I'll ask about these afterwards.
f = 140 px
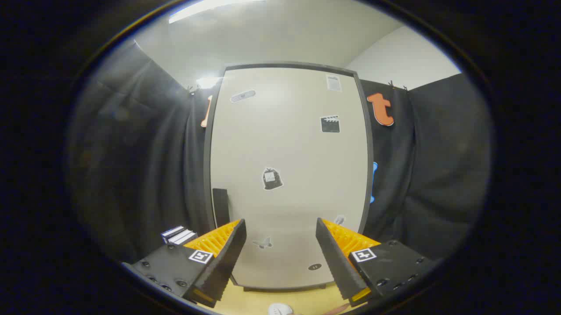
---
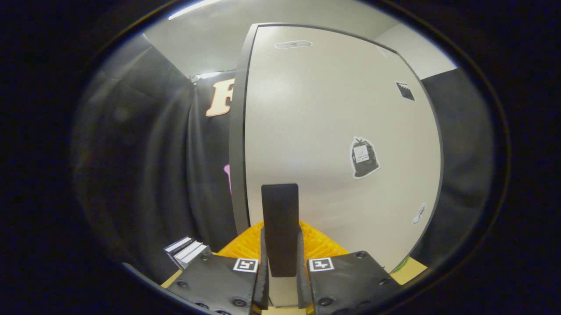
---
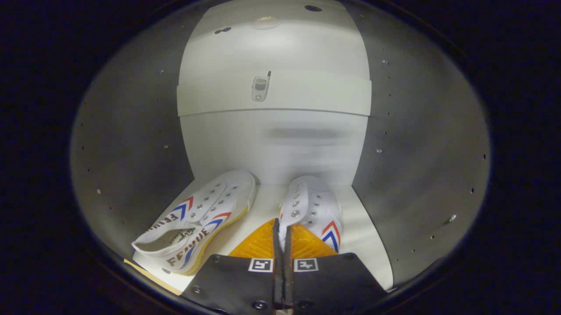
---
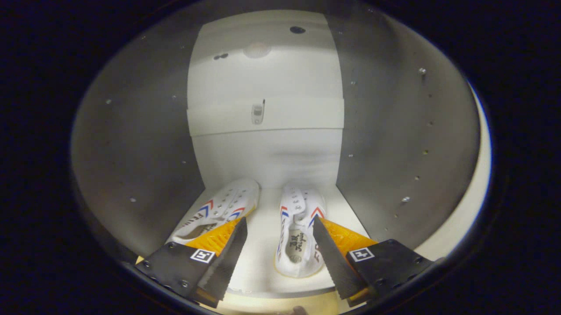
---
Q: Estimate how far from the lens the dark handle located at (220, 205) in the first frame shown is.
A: Approximately 24.8cm
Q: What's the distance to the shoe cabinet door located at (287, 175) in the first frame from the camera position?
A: Approximately 27.9cm
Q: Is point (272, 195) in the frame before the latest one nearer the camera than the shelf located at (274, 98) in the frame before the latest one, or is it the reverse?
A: The shelf located at (274, 98) in the frame before the latest one
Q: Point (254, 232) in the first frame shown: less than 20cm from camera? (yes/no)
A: No
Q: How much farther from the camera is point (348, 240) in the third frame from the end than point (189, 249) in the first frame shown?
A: 7.7cm
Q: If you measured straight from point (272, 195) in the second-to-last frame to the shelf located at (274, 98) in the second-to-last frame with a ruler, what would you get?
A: Approximately 18.5cm
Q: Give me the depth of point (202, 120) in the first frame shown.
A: Approximately 86.1cm
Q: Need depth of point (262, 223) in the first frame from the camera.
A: Approximately 27.2cm
